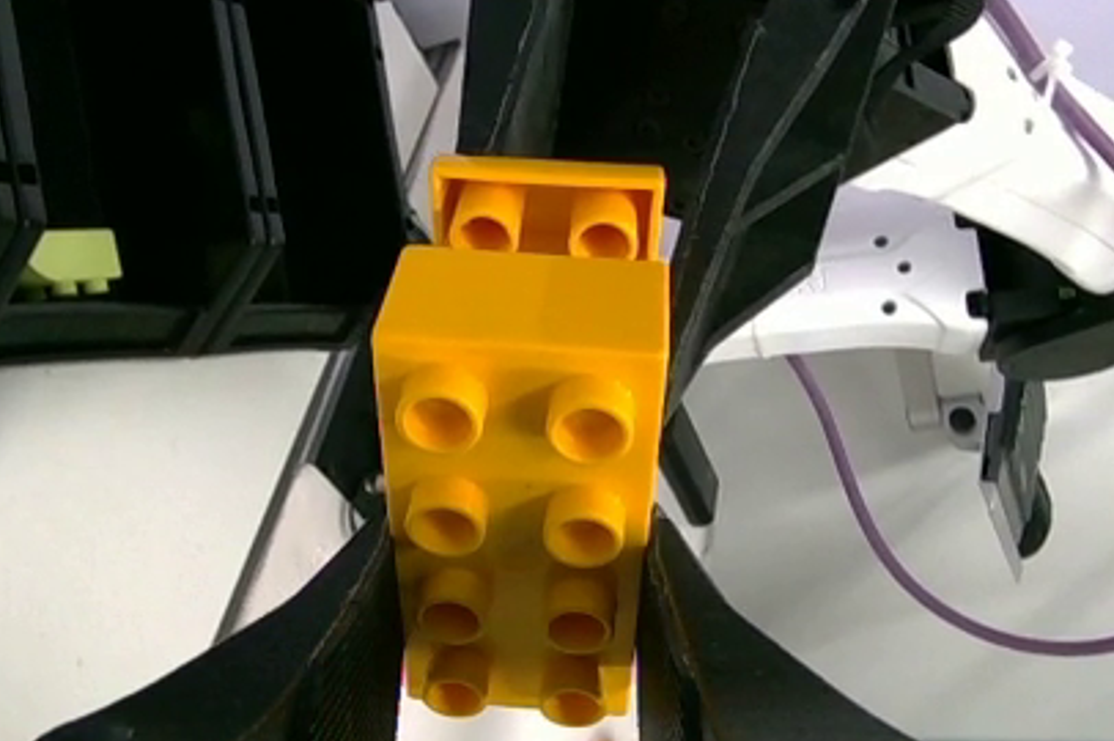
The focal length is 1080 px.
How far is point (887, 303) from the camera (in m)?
0.54
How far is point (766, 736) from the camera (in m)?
0.08
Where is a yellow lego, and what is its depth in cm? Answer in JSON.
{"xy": [519, 358], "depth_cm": 11.2}
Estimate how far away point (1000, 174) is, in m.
0.40
